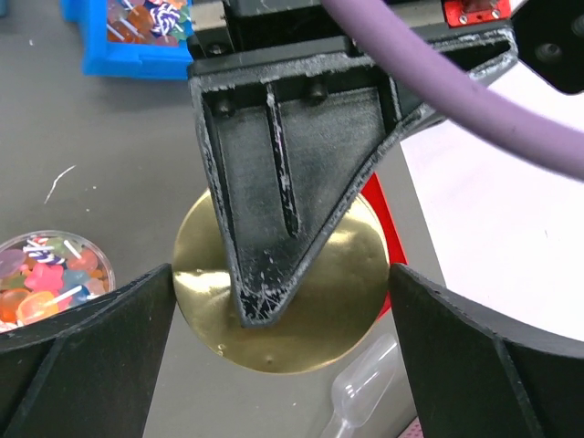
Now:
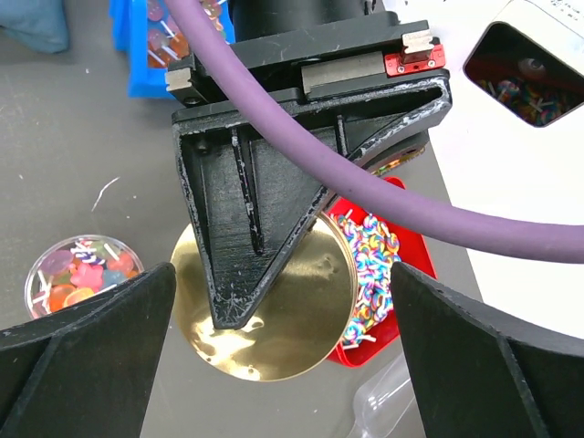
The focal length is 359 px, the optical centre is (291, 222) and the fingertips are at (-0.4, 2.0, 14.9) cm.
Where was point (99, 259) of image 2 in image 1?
[57, 258]
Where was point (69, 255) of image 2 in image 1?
[21, 255]
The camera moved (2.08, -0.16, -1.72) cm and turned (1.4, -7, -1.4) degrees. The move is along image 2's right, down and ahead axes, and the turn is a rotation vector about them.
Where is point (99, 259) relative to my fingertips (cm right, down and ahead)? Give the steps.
Match in image 1: (57, 258)
Lens distortion: small
Without the rotation = (57, 258) rotated by (-1.4, 7, 1.4) degrees = (114, 259)
Parallax in x = 114 - 99 = 15 px
Pixels from centre = 114 - 291 = -177 px
Depth = (focal length × move right - pixels from centre × move ahead) / parallax = (359 × 2.08 - (-177) × (-1.72)) / 15 = (746.72 - 304.44) / 15 = 442.28 / 15 = 29.5 cm
Right of the camera ≈ -16.0 cm
Down from the camera ≈ 3.1 cm
Offset = (right, down, depth) - fingertips = (-16.0, 3.1, 29.5) - (-0.4, 2.0, 14.9) = (-15.6, 1.1, 14.6) cm
Is that point where the fingertips would close? no
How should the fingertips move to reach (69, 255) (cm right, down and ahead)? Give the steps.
Match in image 1: (21, 255)
Lens distortion: small
Without the rotation = (21, 255) rotated by (-1.4, 7, 1.4) degrees = (83, 255)
Parallax in x = 83 - 69 = 14 px
Pixels from centre = 83 - 291 = -208 px
Depth = (focal length × move right - pixels from centre × move ahead) / parallax = (359 × 2.08 - (-208) × (-1.72)) / 14 = (746.72 - 357.76) / 14 = 388.96 / 14 = 27.8 cm
Right of the camera ≈ -17.4 cm
Down from the camera ≈ 2.7 cm
Offset = (right, down, depth) - fingertips = (-17.4, 2.7, 27.8) - (-0.4, 2.0, 14.9) = (-17.0, 0.7, 12.9) cm
Is that point where the fingertips would close? no
